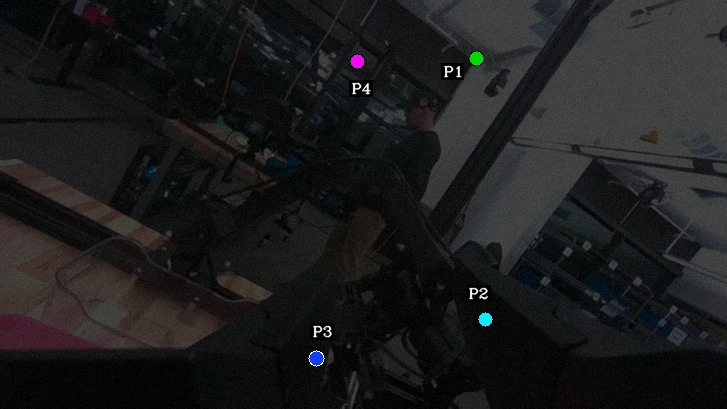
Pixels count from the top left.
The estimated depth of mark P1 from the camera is 4.52 m.
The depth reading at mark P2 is 0.08 m.
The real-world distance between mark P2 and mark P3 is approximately 0.04 m.
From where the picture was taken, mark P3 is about 0.08 m away.
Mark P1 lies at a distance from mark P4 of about 1.48 m.
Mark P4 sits 4.64 m from the camera.
